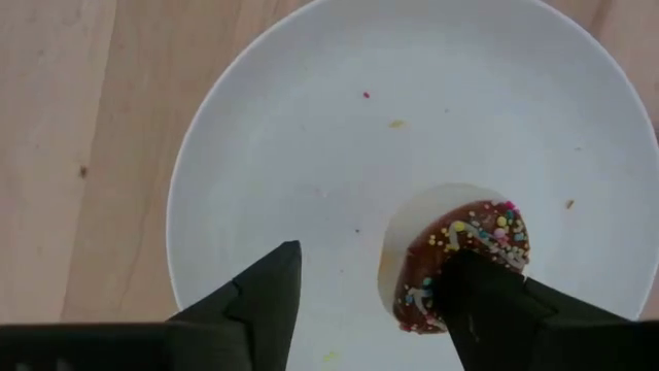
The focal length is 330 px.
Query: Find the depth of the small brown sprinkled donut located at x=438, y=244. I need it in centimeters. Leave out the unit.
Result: 9.4
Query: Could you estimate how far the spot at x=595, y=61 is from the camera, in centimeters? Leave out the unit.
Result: 12.3
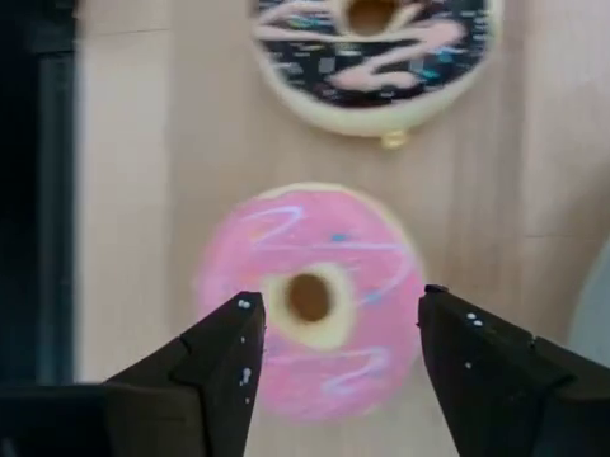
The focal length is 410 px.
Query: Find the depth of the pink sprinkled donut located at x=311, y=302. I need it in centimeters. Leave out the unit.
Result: 13.9
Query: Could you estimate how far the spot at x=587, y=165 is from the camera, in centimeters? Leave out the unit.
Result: 14.3
